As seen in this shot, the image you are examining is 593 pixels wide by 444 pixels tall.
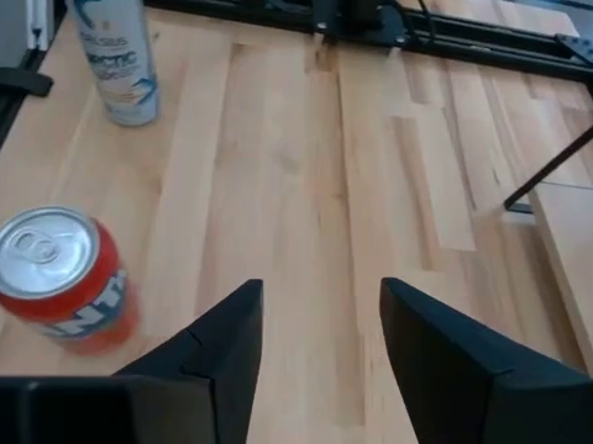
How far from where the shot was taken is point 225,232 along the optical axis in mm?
368

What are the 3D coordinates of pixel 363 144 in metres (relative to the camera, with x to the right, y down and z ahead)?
(0.076, -0.088, 0.458)

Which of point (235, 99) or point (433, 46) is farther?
point (433, 46)

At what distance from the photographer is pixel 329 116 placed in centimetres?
46.9

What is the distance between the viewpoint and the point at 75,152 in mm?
378

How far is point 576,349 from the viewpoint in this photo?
1.245 feet

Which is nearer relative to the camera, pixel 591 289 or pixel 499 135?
pixel 591 289

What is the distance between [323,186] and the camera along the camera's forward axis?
41.6cm

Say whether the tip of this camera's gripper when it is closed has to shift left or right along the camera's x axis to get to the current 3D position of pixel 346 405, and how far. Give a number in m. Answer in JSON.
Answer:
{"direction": "right", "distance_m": 0.031}

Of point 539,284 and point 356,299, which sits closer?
point 356,299

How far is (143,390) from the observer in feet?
0.125

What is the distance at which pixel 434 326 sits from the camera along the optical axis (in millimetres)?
76

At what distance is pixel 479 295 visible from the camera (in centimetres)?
38.9

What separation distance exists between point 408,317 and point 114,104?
373 millimetres

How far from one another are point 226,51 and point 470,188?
0.332 m

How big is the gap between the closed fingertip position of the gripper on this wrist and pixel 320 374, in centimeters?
23.7

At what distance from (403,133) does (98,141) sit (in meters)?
0.335

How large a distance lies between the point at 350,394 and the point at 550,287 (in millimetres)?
244

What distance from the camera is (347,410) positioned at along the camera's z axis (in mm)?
313

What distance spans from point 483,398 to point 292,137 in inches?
15.77

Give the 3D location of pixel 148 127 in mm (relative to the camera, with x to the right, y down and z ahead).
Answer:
(-152, -97, 409)

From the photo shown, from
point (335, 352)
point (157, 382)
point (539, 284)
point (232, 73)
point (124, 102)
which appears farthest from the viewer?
point (232, 73)

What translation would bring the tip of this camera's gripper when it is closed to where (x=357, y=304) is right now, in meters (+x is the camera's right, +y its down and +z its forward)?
(0.046, 0.054, 0.250)

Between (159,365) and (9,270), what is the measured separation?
18.3 cm

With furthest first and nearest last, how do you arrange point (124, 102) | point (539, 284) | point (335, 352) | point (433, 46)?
point (433, 46) → point (539, 284) → point (124, 102) → point (335, 352)

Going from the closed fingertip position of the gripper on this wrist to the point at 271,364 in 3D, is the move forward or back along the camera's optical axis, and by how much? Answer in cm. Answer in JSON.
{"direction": "forward", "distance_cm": 20.9}

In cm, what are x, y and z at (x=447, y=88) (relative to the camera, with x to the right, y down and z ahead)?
(20.3, -18.0, 54.0)
